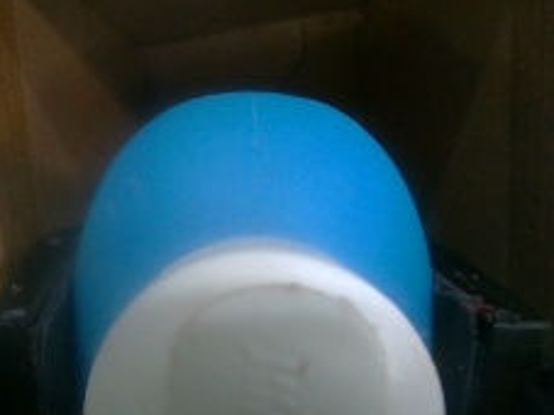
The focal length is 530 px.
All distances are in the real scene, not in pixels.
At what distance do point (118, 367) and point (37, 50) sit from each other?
6.3 cm

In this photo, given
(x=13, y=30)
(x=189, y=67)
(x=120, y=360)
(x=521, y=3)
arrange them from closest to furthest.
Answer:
(x=120, y=360), (x=13, y=30), (x=521, y=3), (x=189, y=67)

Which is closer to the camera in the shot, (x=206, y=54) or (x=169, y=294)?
(x=169, y=294)

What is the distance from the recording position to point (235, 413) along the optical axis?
2.32 inches

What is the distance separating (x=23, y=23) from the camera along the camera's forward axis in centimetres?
8.5

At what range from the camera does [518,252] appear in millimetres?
93

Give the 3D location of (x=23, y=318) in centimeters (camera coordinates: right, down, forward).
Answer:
(-3.3, 1.5, 6.5)

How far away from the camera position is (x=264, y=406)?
0.059 m

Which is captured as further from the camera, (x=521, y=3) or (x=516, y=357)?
(x=521, y=3)

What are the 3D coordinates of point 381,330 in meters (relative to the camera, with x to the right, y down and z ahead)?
(0.011, 0.014, 0.061)

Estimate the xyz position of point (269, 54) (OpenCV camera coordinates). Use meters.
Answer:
(-0.004, -0.067, 0.241)

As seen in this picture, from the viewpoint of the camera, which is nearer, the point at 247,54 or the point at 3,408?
the point at 3,408

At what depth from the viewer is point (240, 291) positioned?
0.193ft

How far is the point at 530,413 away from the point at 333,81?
0.615ft

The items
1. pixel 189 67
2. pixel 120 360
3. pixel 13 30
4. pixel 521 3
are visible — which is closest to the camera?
pixel 120 360

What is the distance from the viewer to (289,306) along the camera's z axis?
0.059m

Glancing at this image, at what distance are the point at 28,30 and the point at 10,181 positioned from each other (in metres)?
0.029

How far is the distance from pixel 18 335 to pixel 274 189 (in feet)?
0.131

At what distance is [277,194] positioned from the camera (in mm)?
75

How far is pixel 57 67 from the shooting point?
0.344 ft

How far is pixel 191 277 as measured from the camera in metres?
0.059

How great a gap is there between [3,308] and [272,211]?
0.039 meters
